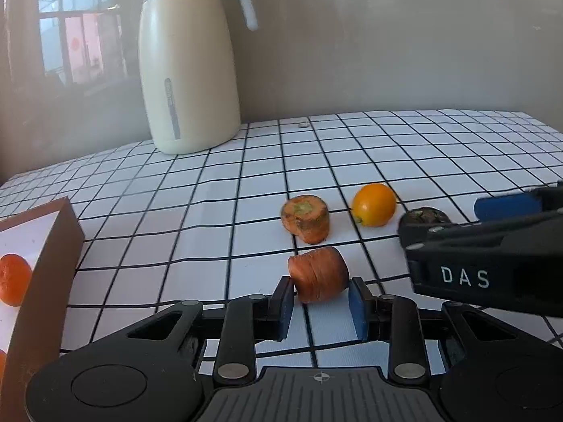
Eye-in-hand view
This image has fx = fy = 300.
For the small orange fruit near (374, 203) to end up where the dark round fruit near (427, 216) is, the camera-frame move is 3.4cm to the right, 0.9cm down and 1.7cm back.
Answer: to be horizontally centred in the photo, the cream thermos jug moves right.
the depth move for the dark round fruit near (427, 216) to reach the cream thermos jug, relative to the camera, is farther
In image terms, the vertical direction the cream thermos jug must move to reach the dark round fruit near (427, 216) is down.
